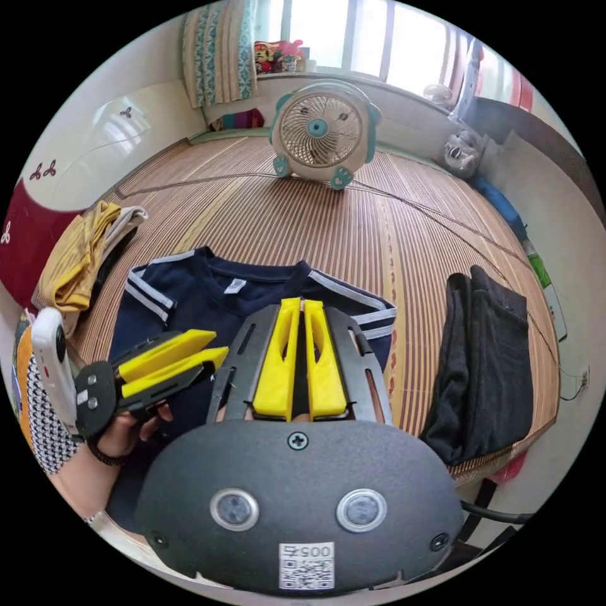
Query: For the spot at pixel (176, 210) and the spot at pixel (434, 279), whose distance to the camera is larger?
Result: the spot at pixel (176, 210)
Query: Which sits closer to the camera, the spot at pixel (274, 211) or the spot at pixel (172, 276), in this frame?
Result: the spot at pixel (172, 276)
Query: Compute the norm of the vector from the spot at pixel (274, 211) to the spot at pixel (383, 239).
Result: approximately 281 mm
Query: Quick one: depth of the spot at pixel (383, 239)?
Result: approximately 384 mm
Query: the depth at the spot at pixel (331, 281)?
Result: approximately 298 mm
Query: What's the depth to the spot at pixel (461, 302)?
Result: approximately 280 mm
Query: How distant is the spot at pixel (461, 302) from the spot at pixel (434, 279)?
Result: approximately 80 mm
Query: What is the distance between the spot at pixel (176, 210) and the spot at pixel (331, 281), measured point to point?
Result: approximately 543 mm
